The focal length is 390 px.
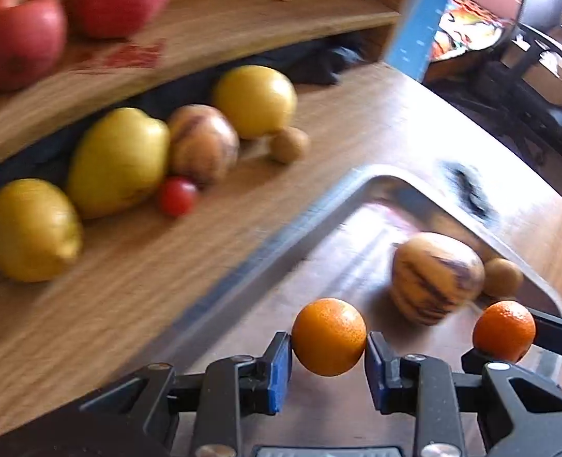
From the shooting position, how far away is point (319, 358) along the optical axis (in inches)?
5.39

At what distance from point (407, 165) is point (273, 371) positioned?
0.235 m

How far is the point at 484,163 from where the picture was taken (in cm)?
31.9

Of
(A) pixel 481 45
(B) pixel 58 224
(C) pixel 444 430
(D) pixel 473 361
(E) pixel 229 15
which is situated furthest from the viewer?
(A) pixel 481 45

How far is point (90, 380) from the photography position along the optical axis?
16.6 centimetres

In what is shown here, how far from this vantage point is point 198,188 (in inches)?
9.56

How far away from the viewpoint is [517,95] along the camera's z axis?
3.928ft

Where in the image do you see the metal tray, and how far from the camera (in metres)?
(325,222), 0.236 metres

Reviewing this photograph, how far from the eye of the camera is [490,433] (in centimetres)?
7.1

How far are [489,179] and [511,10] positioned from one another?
2.220m

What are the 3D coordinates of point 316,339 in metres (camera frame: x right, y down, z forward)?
(0.013, 0.041, 0.137)

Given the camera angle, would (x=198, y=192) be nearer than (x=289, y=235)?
No

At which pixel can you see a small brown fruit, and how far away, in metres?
(503, 277), 0.218 metres

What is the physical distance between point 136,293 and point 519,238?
0.931 ft

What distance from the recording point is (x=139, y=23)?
219 millimetres

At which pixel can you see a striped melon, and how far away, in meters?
[436, 277], 0.181 meters

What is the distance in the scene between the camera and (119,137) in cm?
19.9

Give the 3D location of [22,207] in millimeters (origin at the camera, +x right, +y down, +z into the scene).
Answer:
(-134, -13, 165)

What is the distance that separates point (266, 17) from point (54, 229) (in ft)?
0.738

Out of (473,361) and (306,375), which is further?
(306,375)
